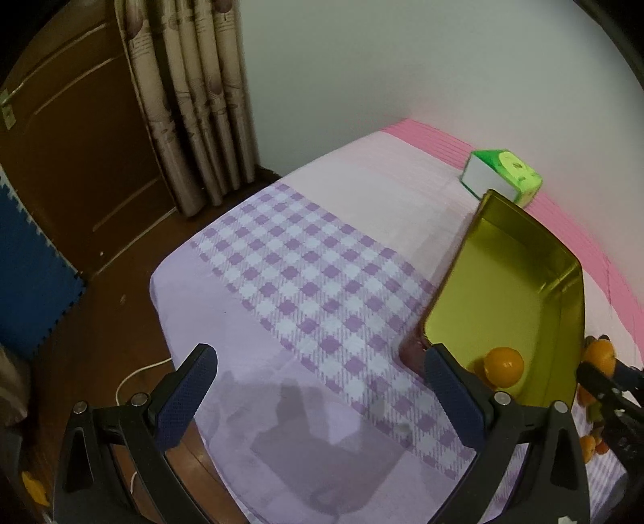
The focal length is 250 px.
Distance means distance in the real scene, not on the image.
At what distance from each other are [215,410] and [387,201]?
0.29 metres

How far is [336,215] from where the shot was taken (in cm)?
27.3

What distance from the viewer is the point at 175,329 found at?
198 mm

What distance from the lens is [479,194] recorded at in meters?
0.30

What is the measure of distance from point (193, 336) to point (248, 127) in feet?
3.22

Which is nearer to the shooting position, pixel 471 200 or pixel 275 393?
pixel 275 393

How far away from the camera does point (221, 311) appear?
8.24 inches

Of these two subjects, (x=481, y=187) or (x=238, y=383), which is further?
(x=481, y=187)

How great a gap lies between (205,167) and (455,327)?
0.99 m

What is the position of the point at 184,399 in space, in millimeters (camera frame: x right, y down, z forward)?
(-49, 45, 72)

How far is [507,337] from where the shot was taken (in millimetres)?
192

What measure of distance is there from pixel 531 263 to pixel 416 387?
0.788 feet

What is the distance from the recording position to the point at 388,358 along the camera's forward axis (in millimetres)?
186

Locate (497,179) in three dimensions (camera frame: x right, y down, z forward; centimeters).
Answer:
(24.5, -13.1, 26.2)

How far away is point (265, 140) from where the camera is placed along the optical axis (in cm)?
91.3

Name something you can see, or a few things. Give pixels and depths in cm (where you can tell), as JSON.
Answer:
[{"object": "tin", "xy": [560, 278]}, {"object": "green tissue box", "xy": [503, 179], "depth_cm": 25.3}]

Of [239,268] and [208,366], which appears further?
[239,268]

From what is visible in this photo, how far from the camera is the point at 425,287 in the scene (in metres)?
0.22
